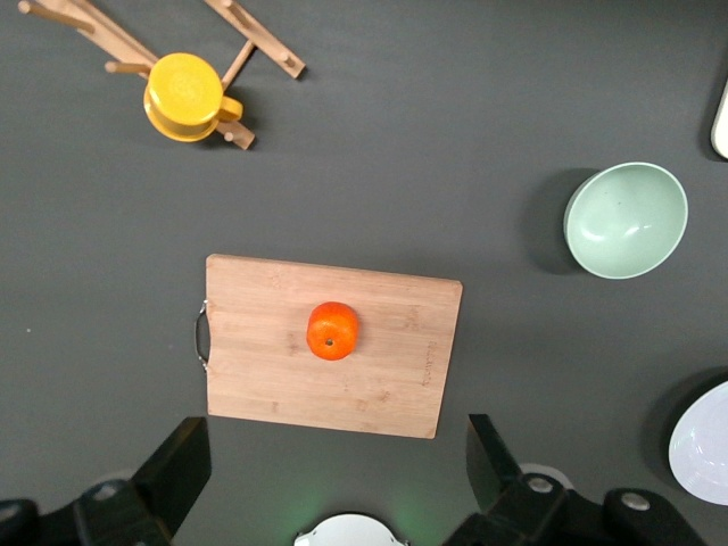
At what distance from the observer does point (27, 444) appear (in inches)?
26.39

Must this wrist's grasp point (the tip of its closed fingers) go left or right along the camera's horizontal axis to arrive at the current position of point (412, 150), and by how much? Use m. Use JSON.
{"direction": "right", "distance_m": 0.064}

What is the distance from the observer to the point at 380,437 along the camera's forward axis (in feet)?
2.137

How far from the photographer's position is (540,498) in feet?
0.328

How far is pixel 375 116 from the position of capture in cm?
52.1

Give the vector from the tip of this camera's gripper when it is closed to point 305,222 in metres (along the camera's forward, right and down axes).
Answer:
(0.397, -0.068, -0.133)

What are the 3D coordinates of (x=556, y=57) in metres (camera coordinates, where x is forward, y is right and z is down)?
(0.498, 0.216, -0.251)

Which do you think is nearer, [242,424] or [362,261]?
[362,261]

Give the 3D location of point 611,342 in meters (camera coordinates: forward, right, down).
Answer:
(0.600, 0.334, 0.089)

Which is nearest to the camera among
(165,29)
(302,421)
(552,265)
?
(165,29)

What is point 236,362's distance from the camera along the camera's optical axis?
0.609 m

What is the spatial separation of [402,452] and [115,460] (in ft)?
1.453

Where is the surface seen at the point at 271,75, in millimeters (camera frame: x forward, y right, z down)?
(511, -112, -235)

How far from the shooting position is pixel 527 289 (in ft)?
1.903

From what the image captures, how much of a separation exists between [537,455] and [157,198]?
0.645 meters

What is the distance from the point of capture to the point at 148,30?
49.8cm

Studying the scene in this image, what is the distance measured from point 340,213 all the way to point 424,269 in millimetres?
130

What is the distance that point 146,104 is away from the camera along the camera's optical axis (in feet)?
1.487

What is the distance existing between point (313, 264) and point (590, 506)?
1.617 feet

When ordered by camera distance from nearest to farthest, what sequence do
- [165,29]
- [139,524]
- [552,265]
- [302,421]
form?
[139,524] → [165,29] → [552,265] → [302,421]

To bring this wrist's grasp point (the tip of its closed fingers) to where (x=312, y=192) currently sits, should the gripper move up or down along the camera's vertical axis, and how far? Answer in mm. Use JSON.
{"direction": "up", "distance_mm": 168}

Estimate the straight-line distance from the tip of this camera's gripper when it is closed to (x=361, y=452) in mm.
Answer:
535

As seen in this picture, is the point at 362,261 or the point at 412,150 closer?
the point at 412,150

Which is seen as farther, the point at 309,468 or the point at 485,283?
the point at 309,468

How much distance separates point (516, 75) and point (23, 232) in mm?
650

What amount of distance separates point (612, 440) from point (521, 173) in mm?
422

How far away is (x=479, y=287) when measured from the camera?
58.1 centimetres
